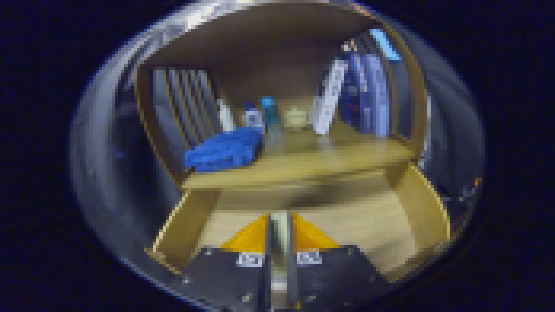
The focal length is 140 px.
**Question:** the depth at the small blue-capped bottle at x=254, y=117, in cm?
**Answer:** 45.1cm

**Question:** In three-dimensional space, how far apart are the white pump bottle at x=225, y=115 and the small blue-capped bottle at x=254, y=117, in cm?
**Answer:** 10.3cm

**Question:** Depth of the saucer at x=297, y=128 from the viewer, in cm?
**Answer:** 43.3cm

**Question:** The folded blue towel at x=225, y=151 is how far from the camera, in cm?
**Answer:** 28.3cm

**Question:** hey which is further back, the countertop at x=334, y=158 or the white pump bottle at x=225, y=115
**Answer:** the white pump bottle

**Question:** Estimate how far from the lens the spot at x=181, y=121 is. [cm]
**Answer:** 29.4cm

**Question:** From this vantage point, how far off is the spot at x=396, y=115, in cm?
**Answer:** 23.9cm

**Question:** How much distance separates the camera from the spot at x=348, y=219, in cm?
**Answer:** 25.3cm

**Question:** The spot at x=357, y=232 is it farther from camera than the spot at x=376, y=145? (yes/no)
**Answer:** no

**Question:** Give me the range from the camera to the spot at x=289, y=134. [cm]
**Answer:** 43.6cm

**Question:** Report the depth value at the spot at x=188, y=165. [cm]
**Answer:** 29.2cm

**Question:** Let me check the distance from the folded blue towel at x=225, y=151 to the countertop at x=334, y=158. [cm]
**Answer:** 22.1cm

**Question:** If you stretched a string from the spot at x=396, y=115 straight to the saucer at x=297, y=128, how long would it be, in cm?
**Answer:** 29.7cm

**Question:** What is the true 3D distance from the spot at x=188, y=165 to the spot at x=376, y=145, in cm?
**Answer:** 44.6cm

